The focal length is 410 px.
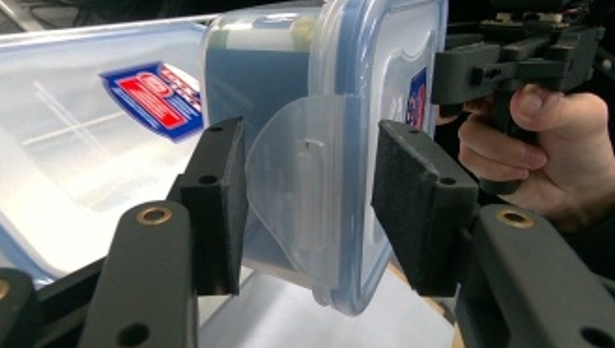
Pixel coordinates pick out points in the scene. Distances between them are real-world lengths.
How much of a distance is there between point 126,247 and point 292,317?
44.4cm

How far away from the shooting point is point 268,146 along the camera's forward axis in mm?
136

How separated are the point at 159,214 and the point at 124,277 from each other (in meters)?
0.018

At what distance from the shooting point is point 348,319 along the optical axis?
52.3 centimetres

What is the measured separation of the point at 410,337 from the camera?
1.824ft

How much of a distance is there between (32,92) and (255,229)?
0.358 feet

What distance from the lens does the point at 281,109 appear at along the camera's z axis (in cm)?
12.8

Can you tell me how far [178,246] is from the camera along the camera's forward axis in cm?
6.6

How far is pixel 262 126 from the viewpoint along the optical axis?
135 mm

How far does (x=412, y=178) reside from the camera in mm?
93

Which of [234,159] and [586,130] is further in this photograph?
[586,130]

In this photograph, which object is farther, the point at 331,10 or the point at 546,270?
the point at 331,10

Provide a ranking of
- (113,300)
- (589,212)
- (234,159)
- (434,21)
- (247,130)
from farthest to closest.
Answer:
(589,212) → (434,21) → (247,130) → (234,159) → (113,300)

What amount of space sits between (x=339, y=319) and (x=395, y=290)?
0.128m

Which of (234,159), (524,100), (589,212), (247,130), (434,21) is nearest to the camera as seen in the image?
(234,159)

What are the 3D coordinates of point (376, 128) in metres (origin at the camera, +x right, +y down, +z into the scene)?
(0.022, -0.015, 0.130)

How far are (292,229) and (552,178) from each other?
0.195m

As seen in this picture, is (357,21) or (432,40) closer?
(357,21)

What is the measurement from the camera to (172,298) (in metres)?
0.056

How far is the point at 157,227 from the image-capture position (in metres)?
0.071

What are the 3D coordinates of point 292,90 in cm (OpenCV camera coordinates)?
(-0.5, -2.5, 12.3)

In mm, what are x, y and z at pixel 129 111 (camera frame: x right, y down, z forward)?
(-82, -29, 183)

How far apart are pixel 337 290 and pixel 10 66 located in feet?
0.537
